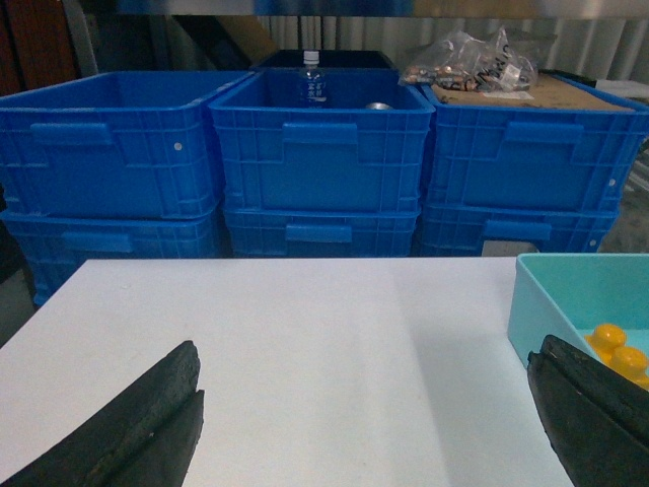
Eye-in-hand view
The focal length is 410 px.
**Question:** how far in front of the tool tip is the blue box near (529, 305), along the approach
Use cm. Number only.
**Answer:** 24.3

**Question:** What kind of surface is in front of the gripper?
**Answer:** A smooth white tabletop.

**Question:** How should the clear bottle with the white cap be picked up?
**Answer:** Grip it gently around its sides and lift it straight up, keeping it upright.

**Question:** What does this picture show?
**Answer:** Two dark gripper fingers reach over a mostly empty white table, with a light teal bin holding yellow-orange objects on the right and stacked blue plastic crates behind.

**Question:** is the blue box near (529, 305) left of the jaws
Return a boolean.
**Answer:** false

